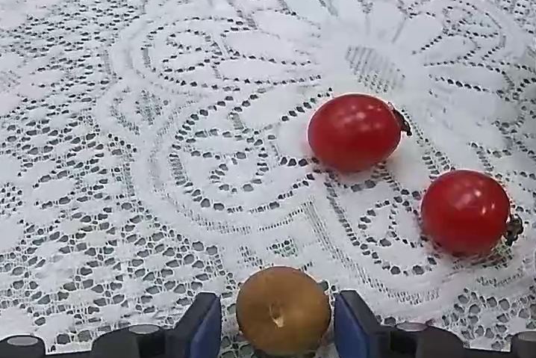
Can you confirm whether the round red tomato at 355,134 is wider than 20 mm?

Yes.

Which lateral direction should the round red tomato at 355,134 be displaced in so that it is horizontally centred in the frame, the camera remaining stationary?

left

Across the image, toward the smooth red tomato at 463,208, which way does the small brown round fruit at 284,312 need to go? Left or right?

right

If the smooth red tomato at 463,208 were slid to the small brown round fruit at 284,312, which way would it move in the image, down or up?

down

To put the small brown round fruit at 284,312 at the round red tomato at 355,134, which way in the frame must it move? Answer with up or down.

up

